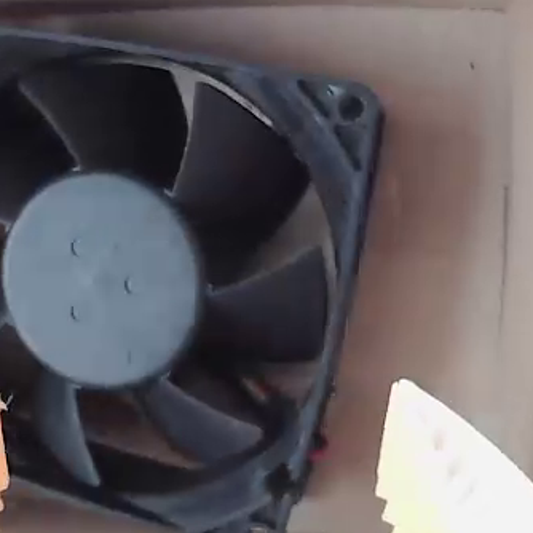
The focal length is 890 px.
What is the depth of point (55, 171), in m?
0.188
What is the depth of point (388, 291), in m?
0.190
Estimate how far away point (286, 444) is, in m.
0.180
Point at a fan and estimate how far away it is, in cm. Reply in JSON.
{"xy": [102, 192], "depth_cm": 17.0}
